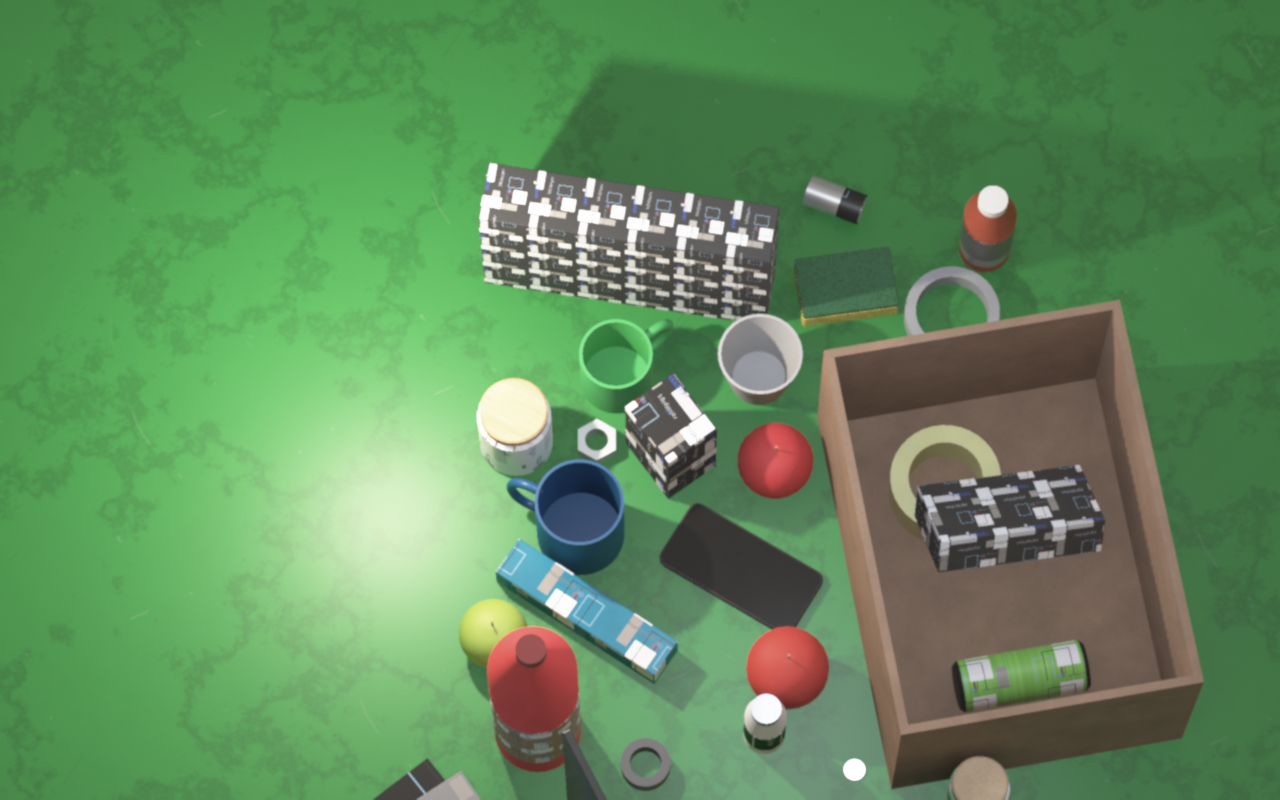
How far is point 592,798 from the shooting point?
479.4 centimetres

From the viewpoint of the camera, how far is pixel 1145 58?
544.8 centimetres

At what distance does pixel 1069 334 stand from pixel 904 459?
220 millimetres

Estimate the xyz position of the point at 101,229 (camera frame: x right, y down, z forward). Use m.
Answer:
(-0.564, -0.179, 5.392)

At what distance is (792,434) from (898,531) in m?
0.152

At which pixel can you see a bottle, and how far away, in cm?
(534, 697), 497.1 cm

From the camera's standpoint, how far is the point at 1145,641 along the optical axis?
524.6 centimetres

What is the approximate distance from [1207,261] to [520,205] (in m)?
0.739

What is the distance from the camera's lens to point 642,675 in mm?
5234

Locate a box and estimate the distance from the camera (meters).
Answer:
(627,243), 5.186 meters

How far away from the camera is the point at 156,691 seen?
5.236m

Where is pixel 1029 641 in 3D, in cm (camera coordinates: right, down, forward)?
(39.7, 24.6, 524.6)

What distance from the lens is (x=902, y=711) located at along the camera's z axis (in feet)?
16.403

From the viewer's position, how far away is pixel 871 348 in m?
5.116

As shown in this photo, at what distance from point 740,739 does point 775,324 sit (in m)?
0.429

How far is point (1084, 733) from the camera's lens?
512.2cm
